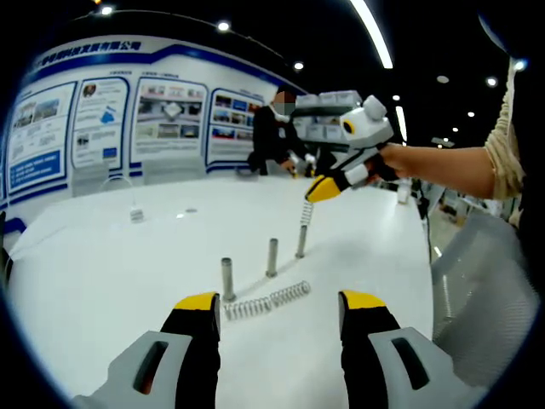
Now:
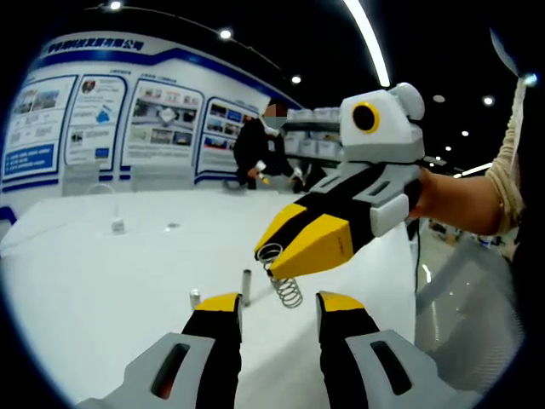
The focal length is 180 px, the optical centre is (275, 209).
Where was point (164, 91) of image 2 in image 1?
[167, 87]
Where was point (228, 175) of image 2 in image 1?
[239, 164]
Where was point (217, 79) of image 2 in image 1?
[219, 71]
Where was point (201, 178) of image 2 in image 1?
[212, 168]
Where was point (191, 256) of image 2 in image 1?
[213, 235]
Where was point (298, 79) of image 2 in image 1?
[300, 65]
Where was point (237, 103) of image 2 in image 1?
[241, 93]
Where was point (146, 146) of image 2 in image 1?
[154, 141]
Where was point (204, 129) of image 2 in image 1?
[211, 120]
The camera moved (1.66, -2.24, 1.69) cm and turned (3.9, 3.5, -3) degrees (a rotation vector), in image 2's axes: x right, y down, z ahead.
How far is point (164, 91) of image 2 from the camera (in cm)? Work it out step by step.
In image 1: (167, 87)
Lens distortion: too large to triangulate
Depth ≈ 150.6 cm
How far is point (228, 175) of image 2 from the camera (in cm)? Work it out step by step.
In image 1: (239, 164)
Lens distortion: small
Without the rotation = (239, 164) rotated by (-3.9, -3.5, 3) degrees = (230, 174)
Disparity in x = 230 - 228 = 2 px, too small to triangulate
Depth ≈ 265.9 cm
